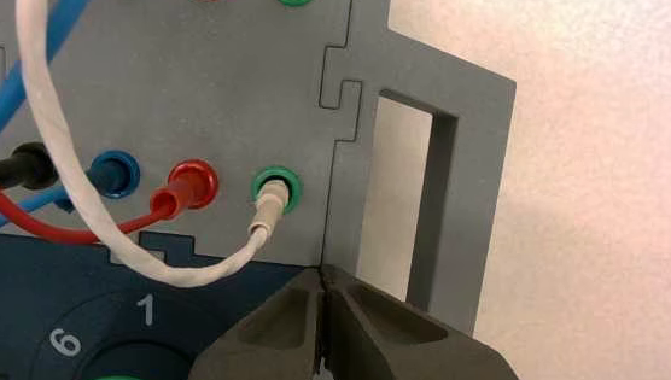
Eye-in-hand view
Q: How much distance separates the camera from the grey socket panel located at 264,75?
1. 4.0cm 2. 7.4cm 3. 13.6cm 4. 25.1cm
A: 3
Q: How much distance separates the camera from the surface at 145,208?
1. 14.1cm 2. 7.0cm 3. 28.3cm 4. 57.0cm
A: 1
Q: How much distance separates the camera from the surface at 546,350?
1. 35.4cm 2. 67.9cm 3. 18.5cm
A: 3
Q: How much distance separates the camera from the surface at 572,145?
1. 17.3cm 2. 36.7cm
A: 1
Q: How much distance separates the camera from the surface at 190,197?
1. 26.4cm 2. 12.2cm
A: 2
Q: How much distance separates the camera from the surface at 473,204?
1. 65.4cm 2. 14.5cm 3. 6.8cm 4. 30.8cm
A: 2
